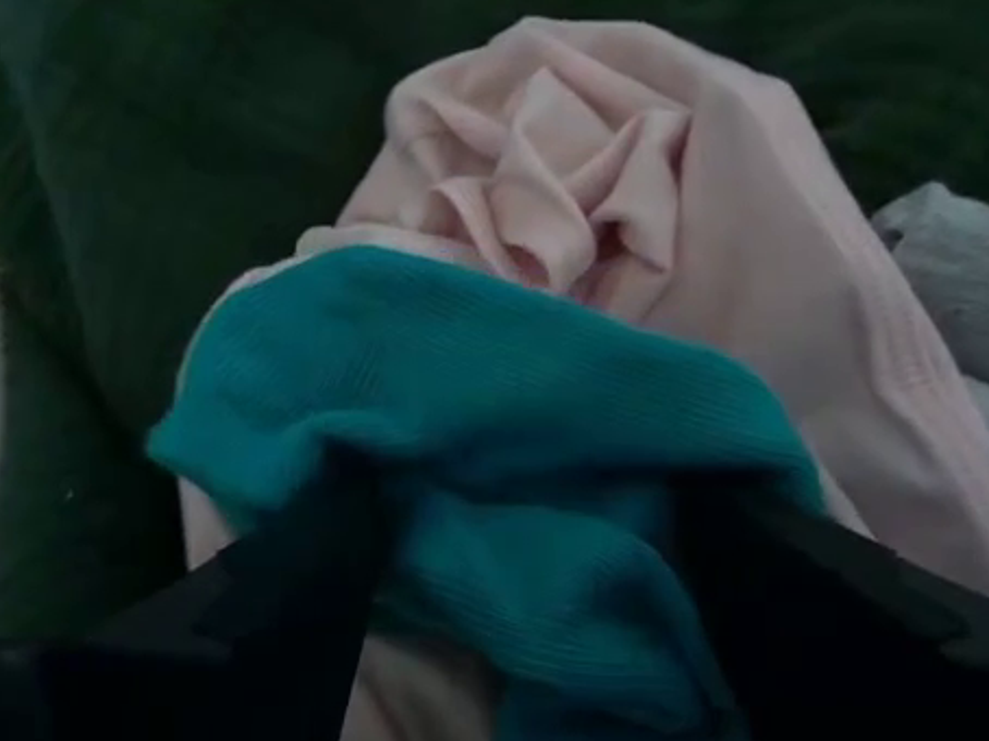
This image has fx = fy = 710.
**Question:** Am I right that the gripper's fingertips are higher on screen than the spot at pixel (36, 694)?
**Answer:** Yes.

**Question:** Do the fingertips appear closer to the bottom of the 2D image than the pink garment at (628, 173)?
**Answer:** Yes.

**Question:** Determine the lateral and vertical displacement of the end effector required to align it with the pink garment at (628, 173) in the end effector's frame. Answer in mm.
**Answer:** 19 mm to the right; 45 mm up.

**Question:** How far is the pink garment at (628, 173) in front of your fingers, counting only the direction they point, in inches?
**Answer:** Roughly 1.1 in.

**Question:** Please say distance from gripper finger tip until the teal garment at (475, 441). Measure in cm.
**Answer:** Roughly 1.9 cm.

